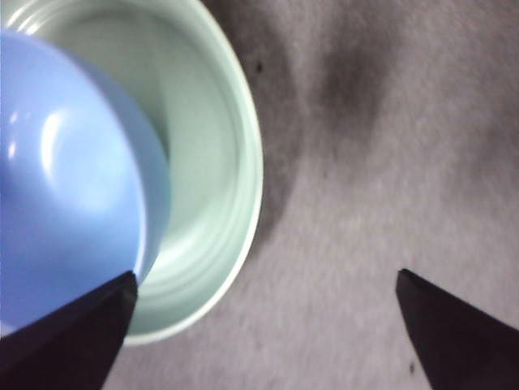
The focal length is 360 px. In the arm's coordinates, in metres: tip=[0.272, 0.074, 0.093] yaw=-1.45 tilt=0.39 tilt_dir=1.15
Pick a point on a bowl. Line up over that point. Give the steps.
Bowl: pixel (66, 187)
Going straight down, the gripper lands at: (311, 231)
Error right in the picture ≈ -0.144 m
Error up in the picture ≈ 0.015 m
Picture right, in the arm's axes = (cos(yaw), sin(yaw)) = (cos(-1.45), sin(-1.45)) = (0.121, -0.993)
Picture up, in the arm's axes = (-sin(yaw), cos(yaw)) = (0.993, 0.121)
Move = error right * picture right + error up * picture up = -0.144 * (0.121, -0.993) + 0.015 * (0.993, 0.121) = (-0.003, 0.145) m
Goal = tip + move = (0.272, 0.074) + (-0.003, 0.145) = (0.269, 0.219) m
Distance to move = sqrt((-0.003)^2 + 0.145^2) = 0.145 m
Lined up before the move (within 0.02 m)? 0.145 >= 0.02, so no
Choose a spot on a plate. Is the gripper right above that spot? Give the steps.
Plate: pixel (219, 163)
Going straight down, the gripper lands at: (311, 231)
Error right in the picture ≈ -0.049 m
Error up in the picture ≈ 0.033 m
Picture right, in the arm's axes = (cos(yaw), sin(yaw)) = (cos(-1.45), sin(-1.45)) = (0.121, -0.993)
Picture up, in the arm's axes = (-sin(yaw), cos(yaw)) = (0.993, 0.121)
Move = error right * picture right + error up * picture up = -0.049 * (0.121, -0.993) + 0.033 * (0.993, 0.121) = (0.027, 0.053) m
Goal = tip + move = (0.272, 0.074) + (0.027, 0.053) = (0.299, 0.127) m
Distance to move = sqrt(0.027^2 + 0.053^2) = 0.059 m
Lined up (within 0.02 m)? 0.059 >= 0.02, so no
